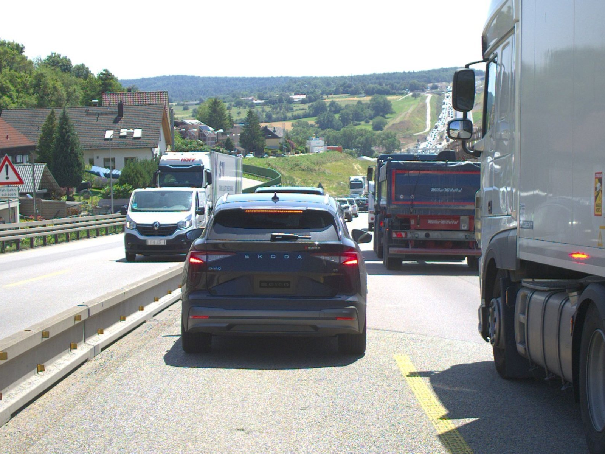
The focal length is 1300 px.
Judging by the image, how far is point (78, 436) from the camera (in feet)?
27.5

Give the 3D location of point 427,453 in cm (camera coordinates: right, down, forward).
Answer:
(77, 139, 799)

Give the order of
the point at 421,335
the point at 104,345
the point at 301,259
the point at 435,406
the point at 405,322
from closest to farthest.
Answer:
the point at 435,406, the point at 301,259, the point at 104,345, the point at 421,335, the point at 405,322

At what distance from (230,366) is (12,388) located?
10.7 feet

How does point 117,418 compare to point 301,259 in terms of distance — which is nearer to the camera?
point 117,418

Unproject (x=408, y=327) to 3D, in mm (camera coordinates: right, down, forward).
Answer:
(1306, 1231, 15962)

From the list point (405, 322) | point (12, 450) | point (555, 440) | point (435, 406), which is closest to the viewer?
point (12, 450)

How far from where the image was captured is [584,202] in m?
7.80

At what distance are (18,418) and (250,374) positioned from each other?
116 inches

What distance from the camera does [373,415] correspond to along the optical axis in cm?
928

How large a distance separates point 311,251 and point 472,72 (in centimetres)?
217

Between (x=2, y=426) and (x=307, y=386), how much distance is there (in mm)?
3054

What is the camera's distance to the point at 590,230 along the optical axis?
7670mm

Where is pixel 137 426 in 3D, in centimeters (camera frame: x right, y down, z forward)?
(-113, 136, 885)

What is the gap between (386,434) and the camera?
856 cm

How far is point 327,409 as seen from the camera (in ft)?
31.6

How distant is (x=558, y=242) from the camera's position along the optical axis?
28.1 feet

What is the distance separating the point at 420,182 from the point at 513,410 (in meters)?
18.6

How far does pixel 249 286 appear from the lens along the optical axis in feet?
38.6

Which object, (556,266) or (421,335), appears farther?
(421,335)

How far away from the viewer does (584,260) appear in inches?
308

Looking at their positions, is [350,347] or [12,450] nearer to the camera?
[12,450]

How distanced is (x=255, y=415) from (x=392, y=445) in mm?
1453
